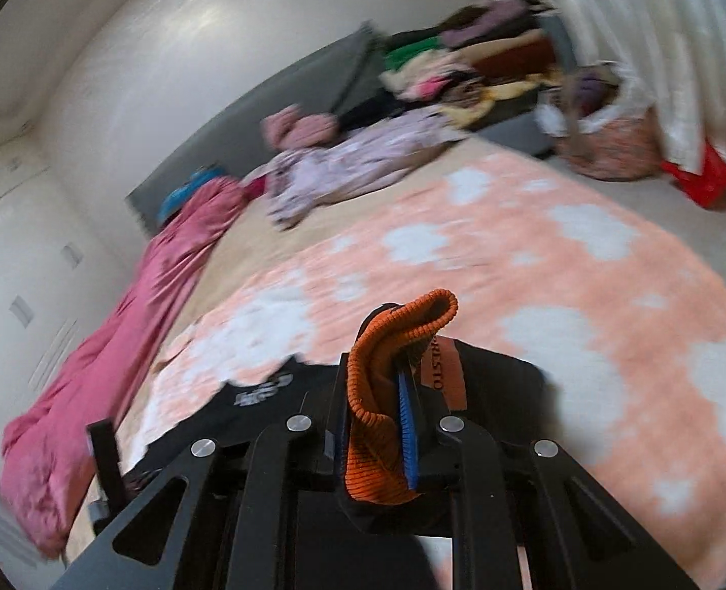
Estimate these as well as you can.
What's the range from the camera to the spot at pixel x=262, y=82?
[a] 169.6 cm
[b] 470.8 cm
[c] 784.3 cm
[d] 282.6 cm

a

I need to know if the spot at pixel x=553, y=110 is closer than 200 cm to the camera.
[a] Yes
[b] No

a

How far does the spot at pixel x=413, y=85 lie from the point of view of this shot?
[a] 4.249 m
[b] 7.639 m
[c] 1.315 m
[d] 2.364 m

c

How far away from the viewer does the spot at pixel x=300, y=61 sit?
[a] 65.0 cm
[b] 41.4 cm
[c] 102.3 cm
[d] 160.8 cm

d

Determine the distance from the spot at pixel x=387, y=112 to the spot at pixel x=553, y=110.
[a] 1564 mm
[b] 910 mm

b

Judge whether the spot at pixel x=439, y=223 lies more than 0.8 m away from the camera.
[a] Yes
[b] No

b

